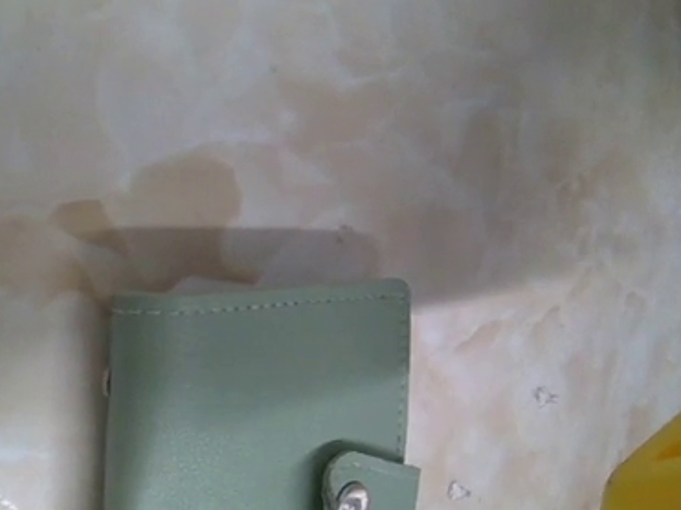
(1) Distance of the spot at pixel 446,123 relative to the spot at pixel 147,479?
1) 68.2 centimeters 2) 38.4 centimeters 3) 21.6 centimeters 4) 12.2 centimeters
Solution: 4
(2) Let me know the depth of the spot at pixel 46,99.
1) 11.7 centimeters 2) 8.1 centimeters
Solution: 1
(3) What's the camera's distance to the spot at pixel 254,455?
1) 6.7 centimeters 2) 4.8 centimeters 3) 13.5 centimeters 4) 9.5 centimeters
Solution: 3
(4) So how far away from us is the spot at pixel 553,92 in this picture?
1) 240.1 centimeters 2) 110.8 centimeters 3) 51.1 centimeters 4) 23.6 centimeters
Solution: 4
